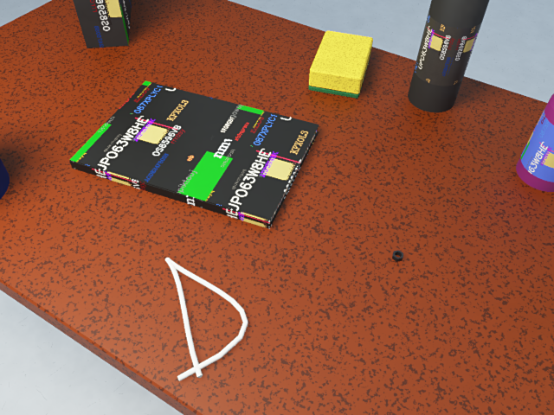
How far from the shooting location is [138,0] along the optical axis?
82.3cm

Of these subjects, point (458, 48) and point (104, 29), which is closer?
point (458, 48)

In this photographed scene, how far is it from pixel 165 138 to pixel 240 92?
13.3cm

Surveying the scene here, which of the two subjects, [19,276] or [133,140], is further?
[133,140]

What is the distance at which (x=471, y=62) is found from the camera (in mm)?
1830

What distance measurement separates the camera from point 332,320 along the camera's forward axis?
444 mm

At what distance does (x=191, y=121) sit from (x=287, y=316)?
0.902 feet

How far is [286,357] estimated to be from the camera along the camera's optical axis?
1.381ft

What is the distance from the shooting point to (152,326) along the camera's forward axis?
43.8 centimetres

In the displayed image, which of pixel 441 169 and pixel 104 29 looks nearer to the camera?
pixel 441 169

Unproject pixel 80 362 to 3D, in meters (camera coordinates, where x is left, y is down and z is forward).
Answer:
(0.408, 0.323, 1.059)

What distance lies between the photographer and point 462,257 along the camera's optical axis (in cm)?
49.2

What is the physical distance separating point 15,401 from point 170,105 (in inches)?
29.26

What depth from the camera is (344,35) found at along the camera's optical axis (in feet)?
2.30

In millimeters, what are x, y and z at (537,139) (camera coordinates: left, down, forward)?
(-270, -71, 529)

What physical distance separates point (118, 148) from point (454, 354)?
0.40 m

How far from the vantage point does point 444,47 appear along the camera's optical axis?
1.888 ft
